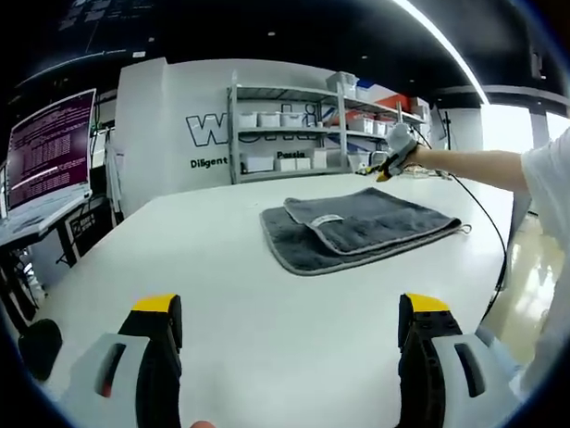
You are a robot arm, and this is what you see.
I want to know how far the spot at (353, 135) is from the camera.
A. 568in B. 350in C. 133in D. 216in
C

How far is the spot at (144, 255) from where the picture was taken?
A. 5in B. 12in
B

Distance from camera: which is greater, the spot at (230, 164) or the spot at (162, 225)?
A. the spot at (162, 225) B. the spot at (230, 164)
B

does the spot at (253, 205) sit closer to the lens than the spot at (128, 161) does
A. No B. Yes
B

How far off is the spot at (250, 189) from whoever took this picture?
A. 36in B. 72in C. 18in
A

